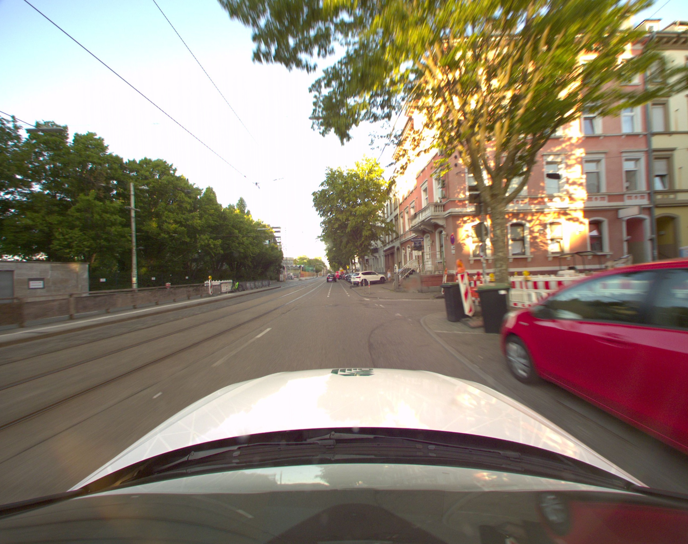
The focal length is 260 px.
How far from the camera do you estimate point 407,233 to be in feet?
94.4

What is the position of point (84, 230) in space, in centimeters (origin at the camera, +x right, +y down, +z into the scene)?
(-2195, -328, 2133)

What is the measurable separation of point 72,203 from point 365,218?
2648 centimetres

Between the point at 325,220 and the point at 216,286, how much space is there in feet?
45.1

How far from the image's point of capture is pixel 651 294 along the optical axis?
1965 mm

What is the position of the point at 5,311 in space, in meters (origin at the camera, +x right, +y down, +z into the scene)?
(-10.70, 1.26, 8.01)

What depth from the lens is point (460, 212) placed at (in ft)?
51.8

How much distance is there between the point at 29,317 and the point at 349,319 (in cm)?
1066

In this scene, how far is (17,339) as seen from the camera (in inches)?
268

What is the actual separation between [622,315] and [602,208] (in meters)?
20.5

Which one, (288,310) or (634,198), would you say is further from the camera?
(634,198)

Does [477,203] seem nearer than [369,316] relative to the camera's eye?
Yes

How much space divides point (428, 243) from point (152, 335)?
1887 centimetres

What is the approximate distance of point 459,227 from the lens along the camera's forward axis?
15875 millimetres

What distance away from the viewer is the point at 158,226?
27.9m

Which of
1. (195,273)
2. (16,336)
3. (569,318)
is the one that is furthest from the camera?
(195,273)

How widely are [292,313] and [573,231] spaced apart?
18.2 metres

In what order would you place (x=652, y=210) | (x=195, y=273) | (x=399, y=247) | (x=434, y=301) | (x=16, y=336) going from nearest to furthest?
(x=16, y=336) → (x=434, y=301) → (x=652, y=210) → (x=399, y=247) → (x=195, y=273)

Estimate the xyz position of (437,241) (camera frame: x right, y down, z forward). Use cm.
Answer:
(653, -210, 1888)

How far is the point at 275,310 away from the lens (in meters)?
11.1

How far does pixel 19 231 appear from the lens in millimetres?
21476

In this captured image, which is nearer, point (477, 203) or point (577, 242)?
point (477, 203)

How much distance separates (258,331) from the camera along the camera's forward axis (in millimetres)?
7107
